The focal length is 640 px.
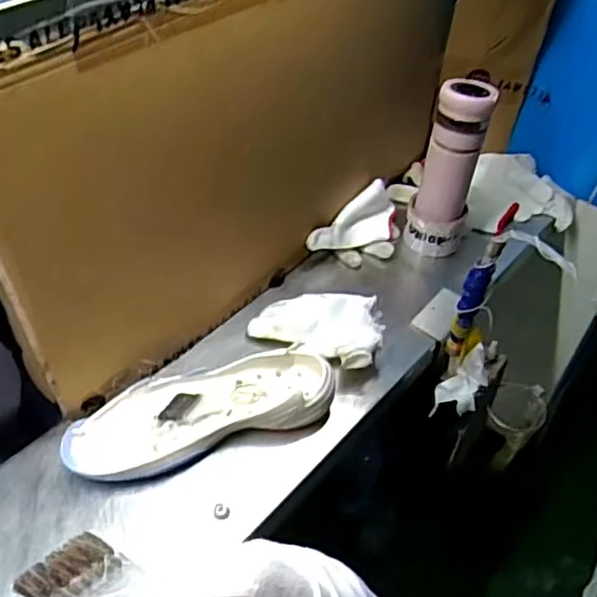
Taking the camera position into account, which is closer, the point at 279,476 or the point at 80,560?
the point at 80,560

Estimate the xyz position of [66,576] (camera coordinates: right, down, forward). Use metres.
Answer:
(-0.104, 0.125, 0.286)

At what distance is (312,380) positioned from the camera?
2.346 ft

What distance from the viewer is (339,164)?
942mm

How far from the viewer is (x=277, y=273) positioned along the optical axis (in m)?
0.87

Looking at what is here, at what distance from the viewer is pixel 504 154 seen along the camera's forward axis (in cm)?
105.2

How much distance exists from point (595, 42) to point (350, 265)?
1.514 feet

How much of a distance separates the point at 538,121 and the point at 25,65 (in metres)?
0.80

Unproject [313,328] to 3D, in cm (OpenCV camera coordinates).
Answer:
(1.9, 3.7, 78.4)

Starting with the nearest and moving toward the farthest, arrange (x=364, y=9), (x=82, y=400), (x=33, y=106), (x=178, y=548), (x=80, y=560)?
(x=80, y=560)
(x=33, y=106)
(x=178, y=548)
(x=82, y=400)
(x=364, y=9)

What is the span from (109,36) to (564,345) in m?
1.01

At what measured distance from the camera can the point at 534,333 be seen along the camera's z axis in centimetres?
125.2

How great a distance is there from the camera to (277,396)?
71.2 centimetres

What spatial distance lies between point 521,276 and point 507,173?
261 millimetres

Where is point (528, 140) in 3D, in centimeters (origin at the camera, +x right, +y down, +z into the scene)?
(37.1, -25.5, 102.8)

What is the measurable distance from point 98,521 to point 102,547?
0.36 m

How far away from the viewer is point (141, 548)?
606 mm

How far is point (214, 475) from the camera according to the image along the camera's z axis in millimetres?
664

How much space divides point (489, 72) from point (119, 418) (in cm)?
71.5

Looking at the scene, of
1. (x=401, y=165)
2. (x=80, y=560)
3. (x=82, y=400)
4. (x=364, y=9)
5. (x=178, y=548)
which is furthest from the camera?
(x=401, y=165)

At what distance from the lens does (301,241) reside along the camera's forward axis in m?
0.88

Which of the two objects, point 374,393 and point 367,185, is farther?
point 367,185
